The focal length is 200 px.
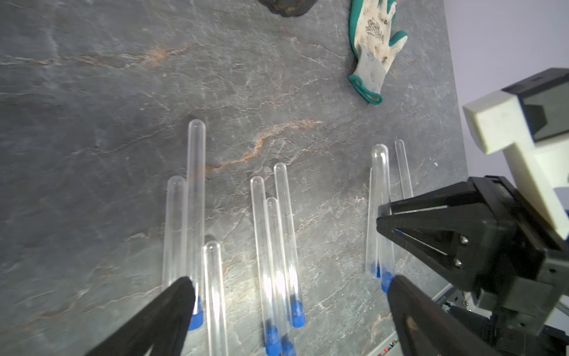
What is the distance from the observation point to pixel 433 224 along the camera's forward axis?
144 millimetres

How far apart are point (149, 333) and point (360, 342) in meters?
0.288

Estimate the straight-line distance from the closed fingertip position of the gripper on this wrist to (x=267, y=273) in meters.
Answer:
0.117

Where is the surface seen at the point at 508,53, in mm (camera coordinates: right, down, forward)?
(533, -273, 477)

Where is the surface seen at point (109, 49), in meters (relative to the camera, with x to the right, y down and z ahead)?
(-0.136, -0.091, 0.153)

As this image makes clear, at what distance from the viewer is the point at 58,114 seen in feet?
0.445

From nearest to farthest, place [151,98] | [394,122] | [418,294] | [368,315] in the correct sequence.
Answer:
[418,294]
[151,98]
[368,315]
[394,122]

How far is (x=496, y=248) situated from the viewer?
125mm

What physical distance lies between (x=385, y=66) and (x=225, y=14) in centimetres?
26.5

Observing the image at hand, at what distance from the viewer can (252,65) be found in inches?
8.53

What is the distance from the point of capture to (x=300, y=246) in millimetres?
228

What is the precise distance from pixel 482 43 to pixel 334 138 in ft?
1.851

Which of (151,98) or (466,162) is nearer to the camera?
(151,98)

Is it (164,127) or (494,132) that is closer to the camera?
(494,132)

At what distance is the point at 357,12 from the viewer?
0.309 m

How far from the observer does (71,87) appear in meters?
0.140

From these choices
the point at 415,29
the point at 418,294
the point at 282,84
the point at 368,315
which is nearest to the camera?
the point at 418,294

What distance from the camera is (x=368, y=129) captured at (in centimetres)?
31.4

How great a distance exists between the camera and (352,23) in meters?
0.307

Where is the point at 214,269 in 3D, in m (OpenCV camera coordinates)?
(-0.064, 0.078, 0.177)

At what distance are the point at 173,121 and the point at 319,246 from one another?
0.198 metres

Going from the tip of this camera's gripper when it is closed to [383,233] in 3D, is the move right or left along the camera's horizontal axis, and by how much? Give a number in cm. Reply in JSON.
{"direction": "right", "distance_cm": 8.4}

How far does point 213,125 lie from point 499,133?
0.674 ft

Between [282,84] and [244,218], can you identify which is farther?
[282,84]

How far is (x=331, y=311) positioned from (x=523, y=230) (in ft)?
0.640

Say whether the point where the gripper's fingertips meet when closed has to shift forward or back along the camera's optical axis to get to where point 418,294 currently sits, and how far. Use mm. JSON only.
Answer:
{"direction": "back", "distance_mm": 17}

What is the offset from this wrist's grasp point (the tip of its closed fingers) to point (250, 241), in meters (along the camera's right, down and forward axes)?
(-0.036, 0.011, 0.102)
